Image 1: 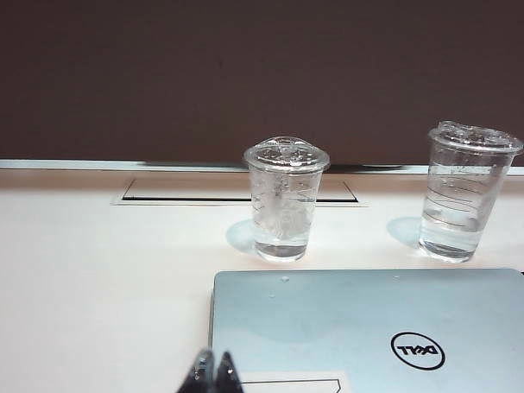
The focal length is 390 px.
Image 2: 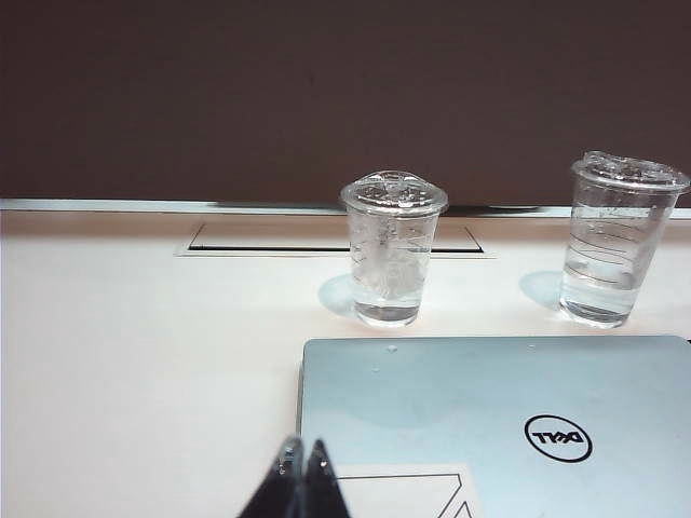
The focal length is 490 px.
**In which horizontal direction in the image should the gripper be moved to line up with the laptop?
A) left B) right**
B

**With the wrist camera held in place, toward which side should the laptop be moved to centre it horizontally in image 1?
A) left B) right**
A

